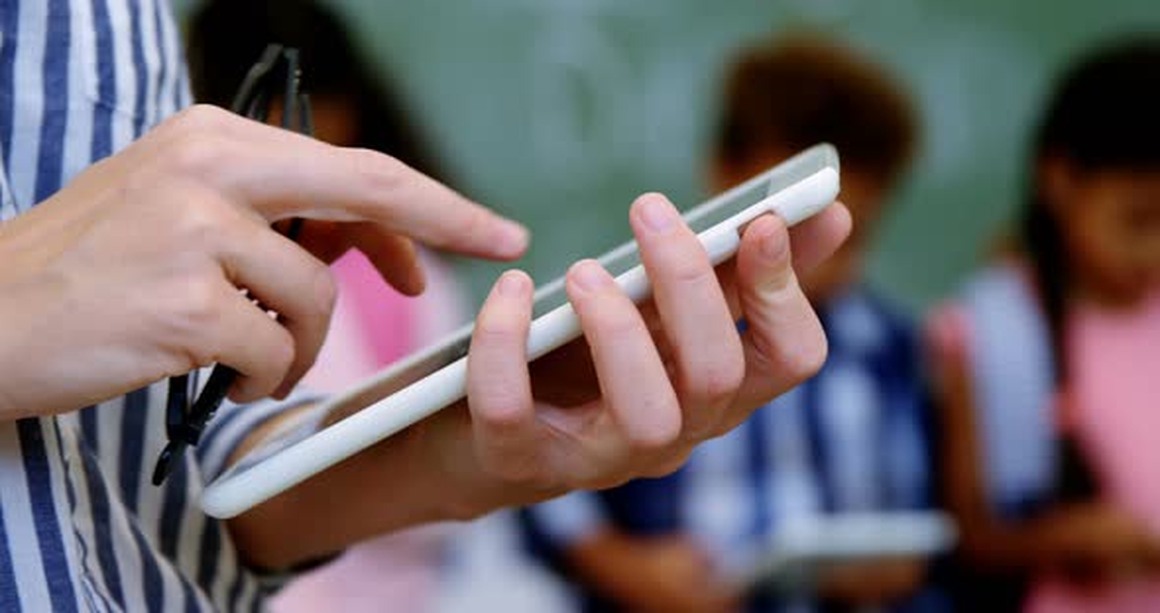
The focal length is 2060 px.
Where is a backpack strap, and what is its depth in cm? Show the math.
Location: (1011, 390)
Edge pixels: (999, 268), (1023, 513)
Apparent size = √((1023 - 999)² + (513 - 268)²) = 246 px
Physical size ≈ 17.7 cm
Depth = focal length × physical size / apparent size = 2060 × 17.7 / 246 = 148.2 cm
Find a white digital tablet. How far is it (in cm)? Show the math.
Location: (549, 334)
Edge pixels: (207, 505), (832, 164)
Apparent size = √((832 - 207)² + (505 - 164)²) = 712 px
Physical size ≈ 20.0 cm
Depth = focal length × physical size / apparent size = 2060 × 20.0 / 712 = 57.9 cm
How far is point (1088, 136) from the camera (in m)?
1.53
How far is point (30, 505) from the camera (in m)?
0.55
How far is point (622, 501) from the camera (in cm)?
150.3
